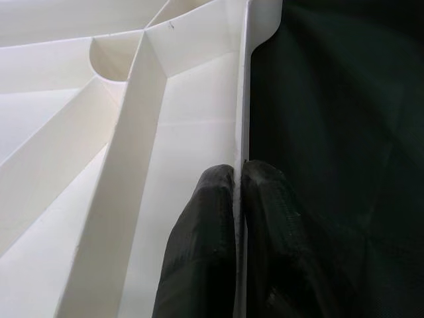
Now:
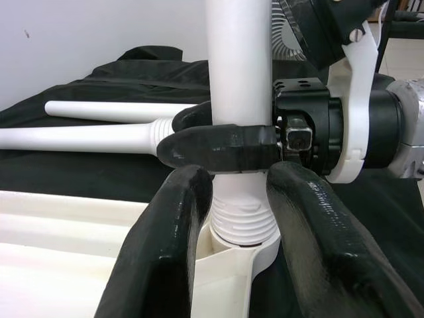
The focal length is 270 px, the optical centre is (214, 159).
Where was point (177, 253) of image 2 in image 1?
on the gripper
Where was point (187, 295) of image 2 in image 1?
on the gripper
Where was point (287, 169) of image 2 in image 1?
on the gripper
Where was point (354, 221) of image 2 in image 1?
on the gripper
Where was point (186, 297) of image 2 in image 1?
on the gripper
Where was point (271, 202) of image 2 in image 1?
on the gripper
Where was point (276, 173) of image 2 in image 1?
on the gripper
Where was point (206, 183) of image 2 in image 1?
on the gripper
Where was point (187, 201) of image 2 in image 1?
on the gripper
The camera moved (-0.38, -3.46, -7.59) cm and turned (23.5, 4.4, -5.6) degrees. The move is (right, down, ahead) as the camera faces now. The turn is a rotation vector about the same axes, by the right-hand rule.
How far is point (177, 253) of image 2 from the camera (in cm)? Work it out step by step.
In image 1: it moves with the camera, so can't triangulate
Depth ≈ 5.9 cm
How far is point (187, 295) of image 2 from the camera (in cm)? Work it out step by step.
In image 1: it moves with the camera, so can't triangulate
Depth ≈ 6.4 cm
